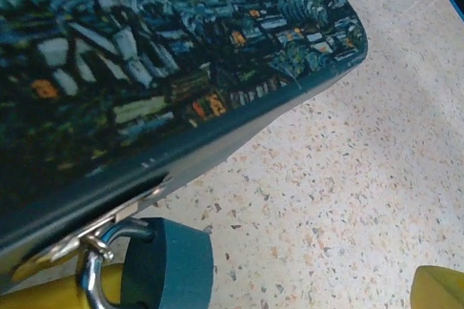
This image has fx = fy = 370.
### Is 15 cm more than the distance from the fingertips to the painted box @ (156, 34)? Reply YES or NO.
YES

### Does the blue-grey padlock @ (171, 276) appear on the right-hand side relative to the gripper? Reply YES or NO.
NO

